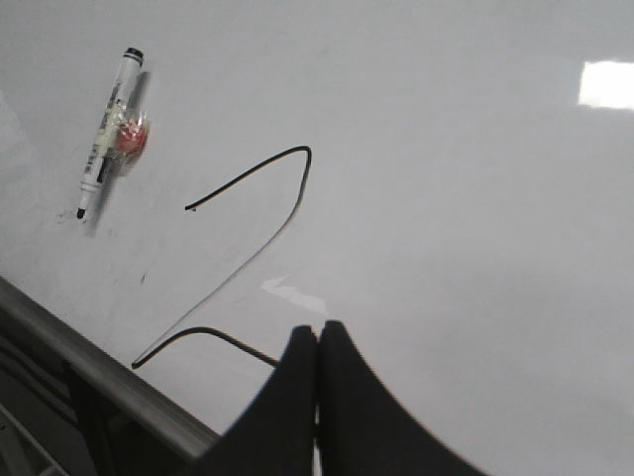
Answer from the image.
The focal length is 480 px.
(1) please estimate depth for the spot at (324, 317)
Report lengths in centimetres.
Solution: 28.1 centimetres.
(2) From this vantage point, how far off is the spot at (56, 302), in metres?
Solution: 0.391 metres.
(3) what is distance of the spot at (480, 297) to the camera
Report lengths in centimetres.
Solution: 24.1 centimetres.
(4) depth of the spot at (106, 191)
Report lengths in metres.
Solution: 0.397 metres.
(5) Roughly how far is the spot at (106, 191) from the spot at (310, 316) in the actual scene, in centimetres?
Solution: 21.8 centimetres.
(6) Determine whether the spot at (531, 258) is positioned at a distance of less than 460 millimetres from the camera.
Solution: Yes.
